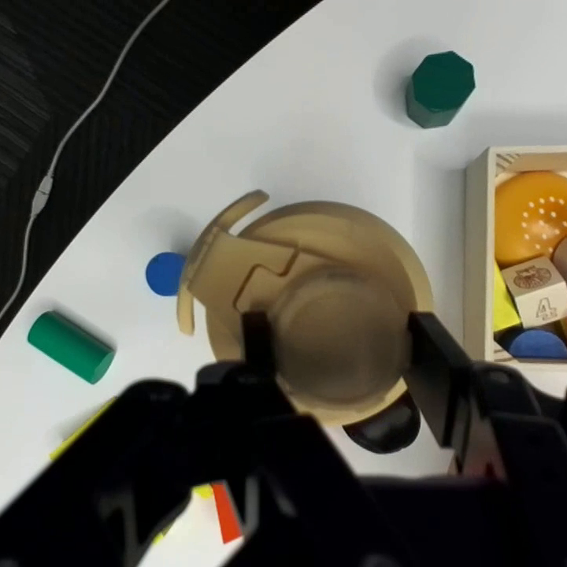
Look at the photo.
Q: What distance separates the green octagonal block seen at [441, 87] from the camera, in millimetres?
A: The green octagonal block seen at [441, 87] appears at a camera distance of 363 mm.
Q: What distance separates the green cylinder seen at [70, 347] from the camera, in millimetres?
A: The green cylinder seen at [70, 347] appears at a camera distance of 411 mm.
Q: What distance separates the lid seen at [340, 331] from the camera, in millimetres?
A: The lid seen at [340, 331] appears at a camera distance of 159 mm.
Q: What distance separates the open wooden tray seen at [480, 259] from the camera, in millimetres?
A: The open wooden tray seen at [480, 259] appears at a camera distance of 347 mm.
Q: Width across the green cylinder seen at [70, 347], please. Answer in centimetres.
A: Side to side, the width of the green cylinder seen at [70, 347] is about 3.2 cm.
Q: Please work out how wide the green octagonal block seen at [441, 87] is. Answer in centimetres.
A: The estimated width of the green octagonal block seen at [441, 87] is 3.7 cm.
